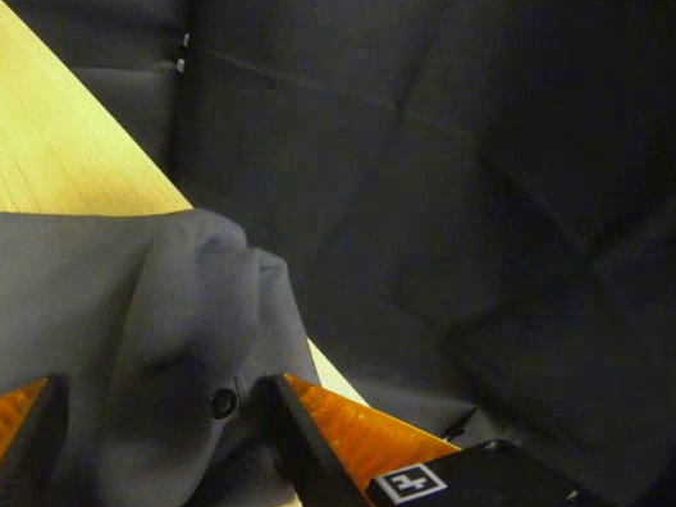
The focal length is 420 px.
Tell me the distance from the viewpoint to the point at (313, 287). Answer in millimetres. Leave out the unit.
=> 689
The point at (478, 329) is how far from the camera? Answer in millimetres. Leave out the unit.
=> 724
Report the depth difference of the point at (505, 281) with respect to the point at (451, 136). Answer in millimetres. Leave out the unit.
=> 181
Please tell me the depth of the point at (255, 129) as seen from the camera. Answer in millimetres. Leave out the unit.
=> 465
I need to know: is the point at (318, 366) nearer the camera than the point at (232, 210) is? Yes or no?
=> Yes
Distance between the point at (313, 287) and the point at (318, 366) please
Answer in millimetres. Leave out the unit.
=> 527
